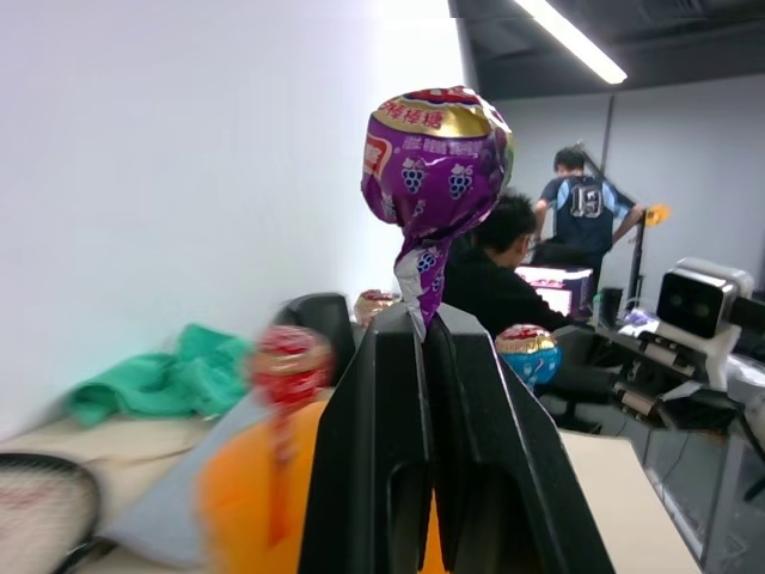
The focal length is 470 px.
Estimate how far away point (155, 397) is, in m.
0.64
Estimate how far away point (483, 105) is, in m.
0.09
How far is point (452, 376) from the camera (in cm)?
6.9
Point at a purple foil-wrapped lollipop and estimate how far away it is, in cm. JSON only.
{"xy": [439, 144], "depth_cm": 8.0}
